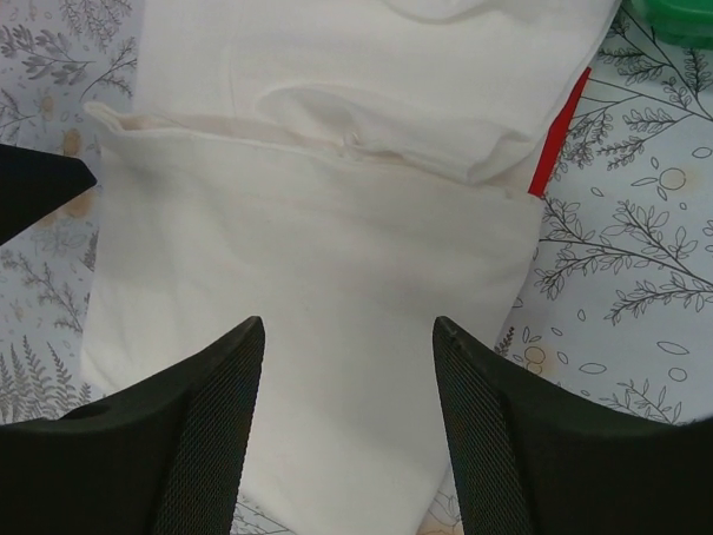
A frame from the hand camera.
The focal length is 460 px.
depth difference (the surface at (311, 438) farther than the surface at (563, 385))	0.053 m
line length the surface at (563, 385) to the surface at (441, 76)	0.156 m
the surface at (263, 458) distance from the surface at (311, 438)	0.035 m
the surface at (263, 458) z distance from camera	0.274 m
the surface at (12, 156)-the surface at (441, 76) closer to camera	the surface at (12, 156)
